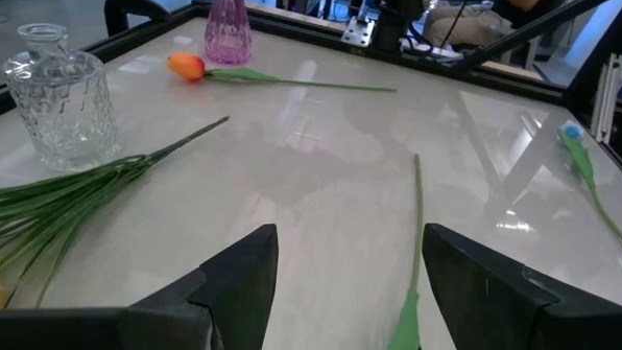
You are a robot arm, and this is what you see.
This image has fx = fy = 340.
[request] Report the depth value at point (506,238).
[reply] about 31.6 centimetres
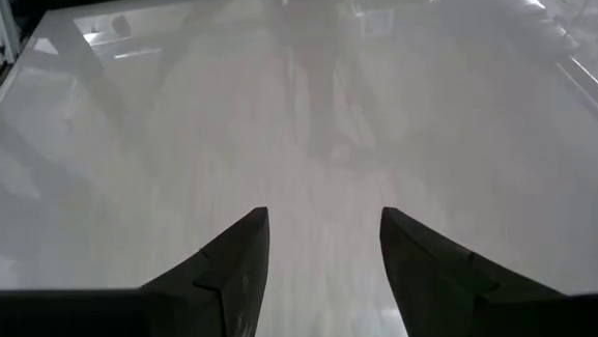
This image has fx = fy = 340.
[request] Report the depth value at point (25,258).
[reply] about 23.5 centimetres
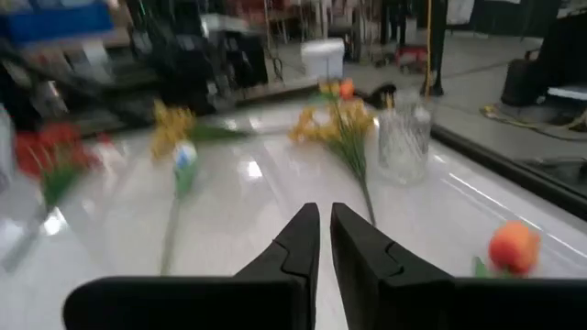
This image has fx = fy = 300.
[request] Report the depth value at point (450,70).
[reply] about 363.2 centimetres
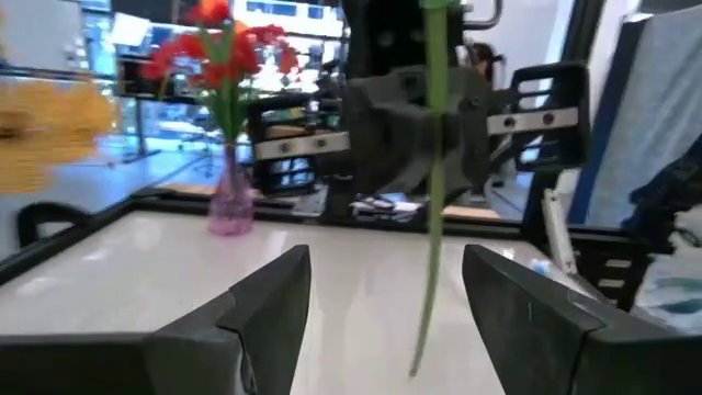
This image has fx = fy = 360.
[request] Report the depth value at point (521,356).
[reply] about 7.5 centimetres
